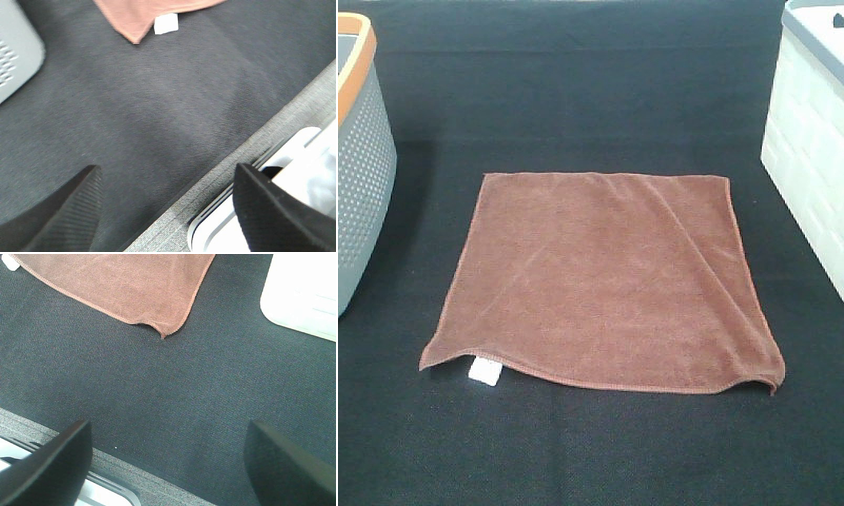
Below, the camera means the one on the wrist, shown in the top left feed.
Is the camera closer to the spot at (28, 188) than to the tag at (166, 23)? yes
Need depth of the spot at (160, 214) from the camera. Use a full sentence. The distance between the lens and the spot at (160, 214) is 302 millimetres.
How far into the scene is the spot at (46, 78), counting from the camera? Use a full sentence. The scene depth at the spot at (46, 78) is 343 millimetres.
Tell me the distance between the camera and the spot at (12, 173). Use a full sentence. The spot at (12, 173) is at a depth of 308 millimetres.
